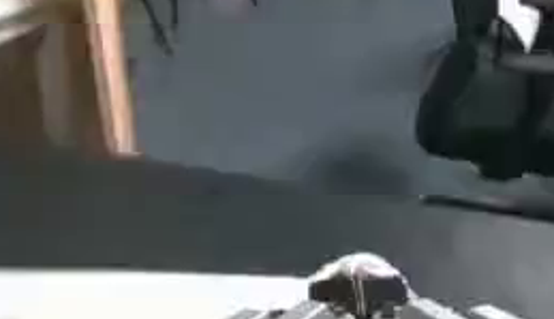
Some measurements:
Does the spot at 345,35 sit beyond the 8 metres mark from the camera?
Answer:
No.
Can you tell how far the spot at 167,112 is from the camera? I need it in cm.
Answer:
It's roughly 283.7 centimetres from the lens.
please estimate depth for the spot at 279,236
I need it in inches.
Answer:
Close to 18.0 inches.
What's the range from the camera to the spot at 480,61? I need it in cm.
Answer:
The camera is 144.7 centimetres from the spot at 480,61.
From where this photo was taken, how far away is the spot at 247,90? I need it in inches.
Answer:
It's about 119.7 inches away.
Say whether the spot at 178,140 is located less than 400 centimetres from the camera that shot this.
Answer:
Yes.
